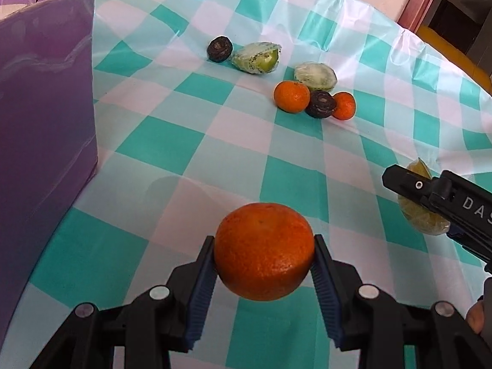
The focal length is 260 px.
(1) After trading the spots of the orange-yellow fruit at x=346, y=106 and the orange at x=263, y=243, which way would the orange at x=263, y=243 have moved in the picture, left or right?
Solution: Right.
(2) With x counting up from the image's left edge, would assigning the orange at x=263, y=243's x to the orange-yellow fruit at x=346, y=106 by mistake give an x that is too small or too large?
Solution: Too small.
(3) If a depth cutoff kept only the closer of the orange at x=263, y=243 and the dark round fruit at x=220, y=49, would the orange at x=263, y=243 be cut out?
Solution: No.
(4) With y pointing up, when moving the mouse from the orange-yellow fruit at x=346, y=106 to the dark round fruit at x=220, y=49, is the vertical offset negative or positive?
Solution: Positive.
